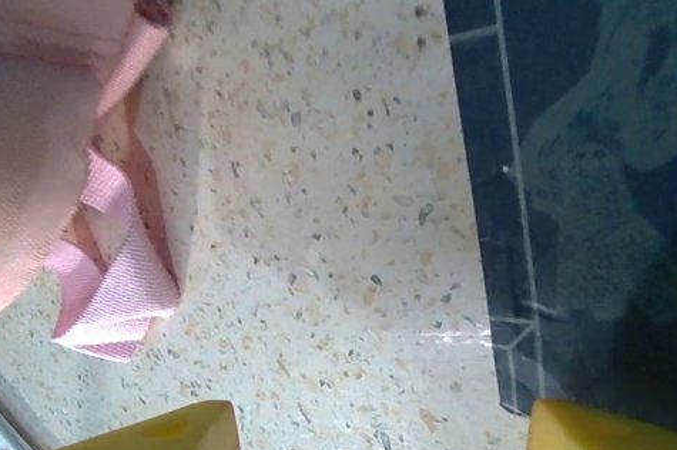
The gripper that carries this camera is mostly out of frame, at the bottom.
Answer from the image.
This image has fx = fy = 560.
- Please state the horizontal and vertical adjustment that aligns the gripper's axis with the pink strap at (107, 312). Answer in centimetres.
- Left by 8.3 cm; down by 2.8 cm.
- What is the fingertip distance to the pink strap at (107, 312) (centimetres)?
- 11.3 cm.
